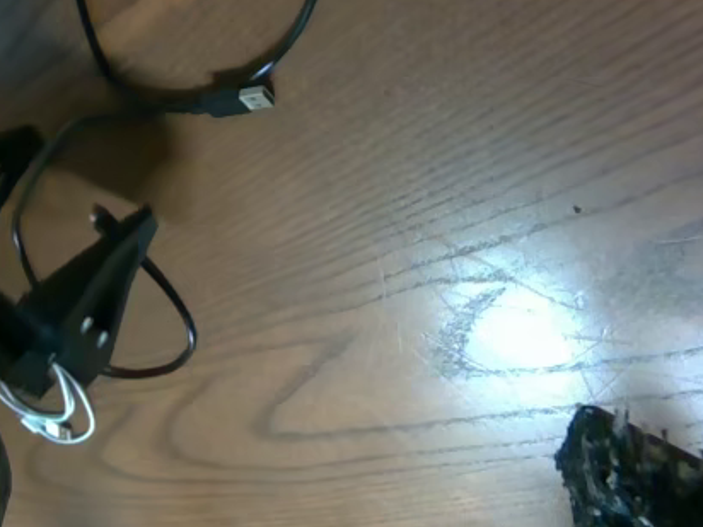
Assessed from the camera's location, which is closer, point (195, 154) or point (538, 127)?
point (538, 127)

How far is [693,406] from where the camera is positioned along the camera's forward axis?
10.13 inches

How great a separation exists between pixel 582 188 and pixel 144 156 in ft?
0.71

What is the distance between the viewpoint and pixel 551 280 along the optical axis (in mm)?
253

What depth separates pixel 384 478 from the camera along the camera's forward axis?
33.7 centimetres

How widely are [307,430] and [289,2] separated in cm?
24.0

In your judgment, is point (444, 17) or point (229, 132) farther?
point (229, 132)

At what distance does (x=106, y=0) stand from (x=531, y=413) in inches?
11.53

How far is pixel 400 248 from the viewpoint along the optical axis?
0.27m

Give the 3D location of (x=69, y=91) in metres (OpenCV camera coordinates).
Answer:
(-0.158, -0.097, 0.292)

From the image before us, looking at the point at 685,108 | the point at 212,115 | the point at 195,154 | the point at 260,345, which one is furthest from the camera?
the point at 260,345

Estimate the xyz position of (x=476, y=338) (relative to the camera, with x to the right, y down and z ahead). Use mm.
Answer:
(59, 36, 277)

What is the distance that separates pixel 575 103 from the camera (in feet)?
0.73

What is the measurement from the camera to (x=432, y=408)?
0.30 m

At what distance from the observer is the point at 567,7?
20.9cm

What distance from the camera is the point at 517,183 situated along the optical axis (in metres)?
0.24

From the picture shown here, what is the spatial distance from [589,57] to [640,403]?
0.496ft

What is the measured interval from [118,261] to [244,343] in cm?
10.6

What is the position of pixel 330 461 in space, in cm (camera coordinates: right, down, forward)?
(-1.4, 12.4, 34.6)

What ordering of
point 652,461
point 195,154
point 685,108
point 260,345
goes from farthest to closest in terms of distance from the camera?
point 260,345, point 195,154, point 685,108, point 652,461

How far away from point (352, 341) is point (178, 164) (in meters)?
0.13

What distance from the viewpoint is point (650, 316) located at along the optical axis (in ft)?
0.81

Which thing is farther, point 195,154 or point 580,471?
point 195,154
